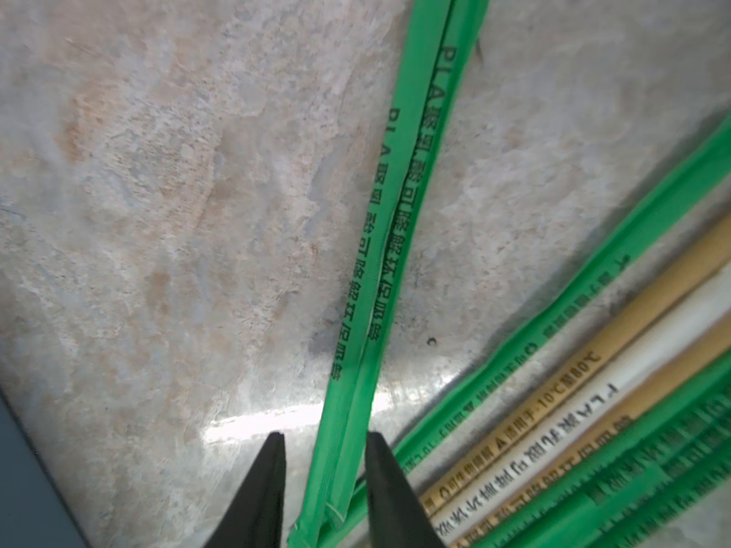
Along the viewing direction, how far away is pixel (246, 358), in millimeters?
121 mm from the camera.
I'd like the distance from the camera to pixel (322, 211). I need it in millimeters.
109 mm from the camera.
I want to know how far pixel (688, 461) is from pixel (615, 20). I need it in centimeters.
Looks like 13.9 cm.
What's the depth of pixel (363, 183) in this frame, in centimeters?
Approximately 10.7 cm.
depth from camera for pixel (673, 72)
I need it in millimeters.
Depth: 100 mm.
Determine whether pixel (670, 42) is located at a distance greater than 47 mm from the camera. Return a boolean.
true
